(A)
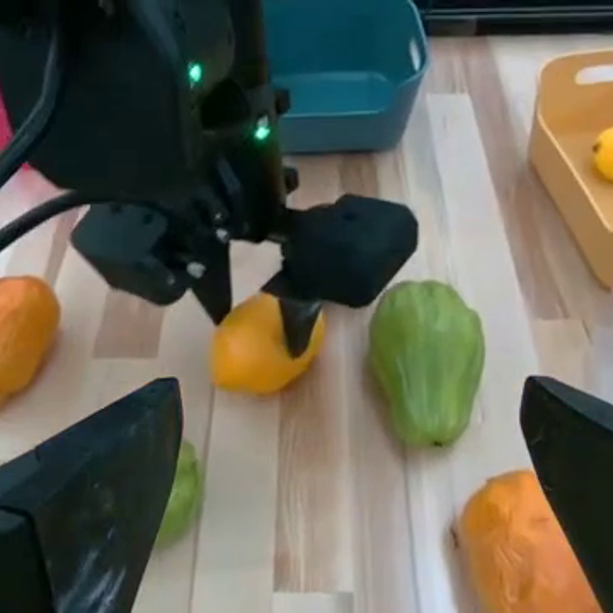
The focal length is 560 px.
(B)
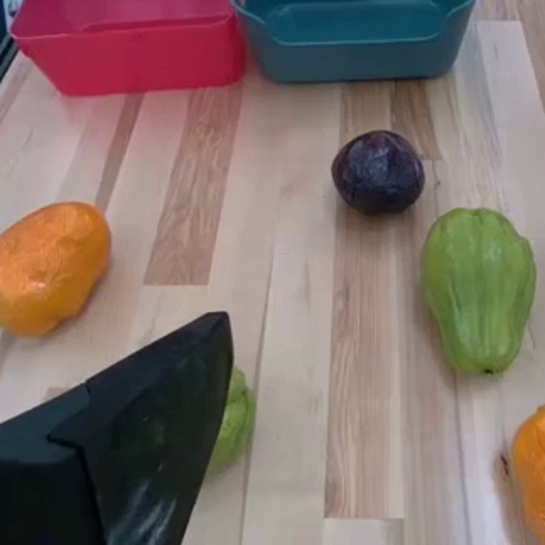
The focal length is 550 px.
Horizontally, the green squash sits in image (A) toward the right.
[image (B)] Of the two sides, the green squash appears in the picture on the right.
